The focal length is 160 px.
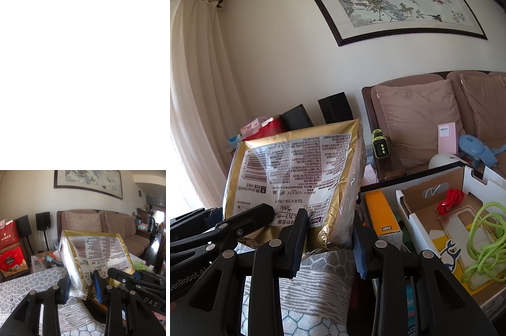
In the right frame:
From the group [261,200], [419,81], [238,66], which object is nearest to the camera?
[261,200]

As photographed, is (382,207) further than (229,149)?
No

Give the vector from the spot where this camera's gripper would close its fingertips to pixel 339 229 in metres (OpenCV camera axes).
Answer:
(0.009, -0.004, -0.041)

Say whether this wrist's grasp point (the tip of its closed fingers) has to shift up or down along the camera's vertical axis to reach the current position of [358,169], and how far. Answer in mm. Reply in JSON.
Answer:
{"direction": "up", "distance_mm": 38}

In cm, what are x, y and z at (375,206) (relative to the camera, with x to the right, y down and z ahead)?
(6.9, 6.9, 27.7)

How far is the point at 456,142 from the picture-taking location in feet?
2.14

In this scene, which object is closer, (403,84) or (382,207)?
(382,207)

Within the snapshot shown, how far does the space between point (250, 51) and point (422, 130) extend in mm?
1464

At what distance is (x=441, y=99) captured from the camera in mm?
770

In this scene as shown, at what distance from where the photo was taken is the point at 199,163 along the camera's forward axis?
0.60m

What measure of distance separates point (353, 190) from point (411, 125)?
0.85 meters

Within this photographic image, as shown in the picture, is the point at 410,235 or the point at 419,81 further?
the point at 419,81

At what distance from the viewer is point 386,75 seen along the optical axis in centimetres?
101.6

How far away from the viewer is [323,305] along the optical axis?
17.4 cm

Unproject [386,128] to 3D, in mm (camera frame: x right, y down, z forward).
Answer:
(301, -239, 923)

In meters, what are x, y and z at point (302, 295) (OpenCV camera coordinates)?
(-0.055, 0.211, 0.198)

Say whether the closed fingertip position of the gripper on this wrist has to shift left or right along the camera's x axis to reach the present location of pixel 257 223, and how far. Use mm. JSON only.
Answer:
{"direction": "left", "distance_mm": 60}

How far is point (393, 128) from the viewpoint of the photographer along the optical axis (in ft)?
2.80

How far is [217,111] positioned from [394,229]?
1.15m

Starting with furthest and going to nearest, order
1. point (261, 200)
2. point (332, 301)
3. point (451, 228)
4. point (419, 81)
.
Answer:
point (419, 81) → point (451, 228) → point (332, 301) → point (261, 200)

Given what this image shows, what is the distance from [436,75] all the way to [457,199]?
1047 mm

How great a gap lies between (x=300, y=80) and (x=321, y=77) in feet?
0.54

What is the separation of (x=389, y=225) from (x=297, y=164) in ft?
0.54

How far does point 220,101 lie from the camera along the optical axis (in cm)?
82.7

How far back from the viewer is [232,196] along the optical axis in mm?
123

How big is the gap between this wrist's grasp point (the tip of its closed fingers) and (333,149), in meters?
0.05

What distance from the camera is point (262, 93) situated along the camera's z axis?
1108 mm
